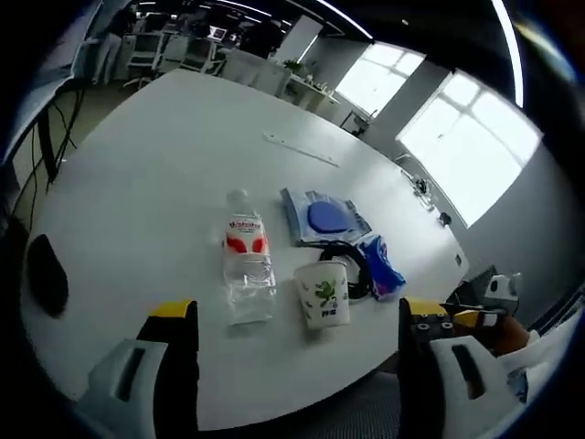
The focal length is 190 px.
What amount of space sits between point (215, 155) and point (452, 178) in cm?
270.8

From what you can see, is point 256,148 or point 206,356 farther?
point 256,148

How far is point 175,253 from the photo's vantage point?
0.20m

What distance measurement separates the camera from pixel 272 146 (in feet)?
1.63

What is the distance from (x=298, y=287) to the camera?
24.1 centimetres

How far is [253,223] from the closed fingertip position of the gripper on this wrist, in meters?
0.12

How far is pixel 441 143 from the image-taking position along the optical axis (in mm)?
1984

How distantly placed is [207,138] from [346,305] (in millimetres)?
418

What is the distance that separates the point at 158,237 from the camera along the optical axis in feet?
0.64

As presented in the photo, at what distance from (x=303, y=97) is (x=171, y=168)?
388.9 centimetres

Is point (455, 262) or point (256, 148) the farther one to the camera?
point (455, 262)

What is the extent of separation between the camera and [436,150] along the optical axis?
81.43 inches

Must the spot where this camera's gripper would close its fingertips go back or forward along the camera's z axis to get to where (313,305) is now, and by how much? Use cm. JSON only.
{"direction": "forward", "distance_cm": 8.6}

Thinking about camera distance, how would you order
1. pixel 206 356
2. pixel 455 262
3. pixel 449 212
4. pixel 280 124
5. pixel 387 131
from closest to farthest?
1. pixel 206 356
2. pixel 280 124
3. pixel 455 262
4. pixel 449 212
5. pixel 387 131

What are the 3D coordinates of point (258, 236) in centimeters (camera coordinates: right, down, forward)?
(-4.5, 2.1, 21.1)

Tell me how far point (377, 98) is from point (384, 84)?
13.99 inches

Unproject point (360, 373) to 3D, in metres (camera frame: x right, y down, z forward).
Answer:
(0.094, 0.235, 0.207)

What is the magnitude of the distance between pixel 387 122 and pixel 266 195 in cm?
317.6

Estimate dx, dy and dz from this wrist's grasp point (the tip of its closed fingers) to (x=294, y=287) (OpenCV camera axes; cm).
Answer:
(-0.3, 4.9, 13.6)

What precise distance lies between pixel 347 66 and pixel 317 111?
194.4cm

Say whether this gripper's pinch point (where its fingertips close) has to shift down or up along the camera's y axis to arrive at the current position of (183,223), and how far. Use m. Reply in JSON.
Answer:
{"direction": "up", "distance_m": 0.042}

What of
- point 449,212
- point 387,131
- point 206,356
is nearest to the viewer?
point 206,356

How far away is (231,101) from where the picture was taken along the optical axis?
58.7 cm

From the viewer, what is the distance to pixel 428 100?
6.683ft

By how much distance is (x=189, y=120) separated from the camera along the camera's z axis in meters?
0.38

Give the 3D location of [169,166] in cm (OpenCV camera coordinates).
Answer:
(-22.1, -8.7, 26.8)

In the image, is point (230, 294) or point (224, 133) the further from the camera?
point (224, 133)
